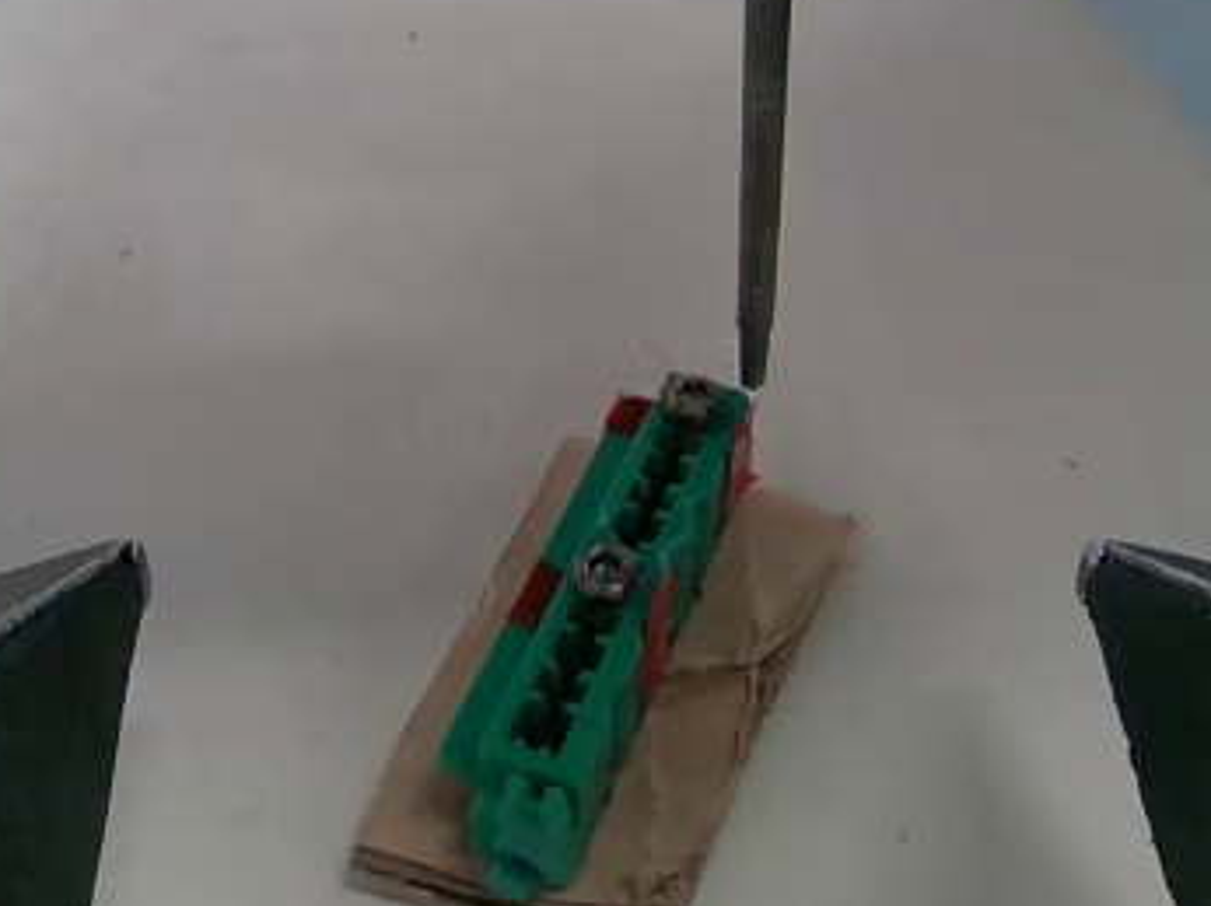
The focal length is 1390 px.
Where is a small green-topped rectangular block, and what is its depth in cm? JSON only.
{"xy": [537, 743], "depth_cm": 10.8}
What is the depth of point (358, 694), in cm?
12.4
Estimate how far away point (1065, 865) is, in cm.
10.7
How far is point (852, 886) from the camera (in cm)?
10.8
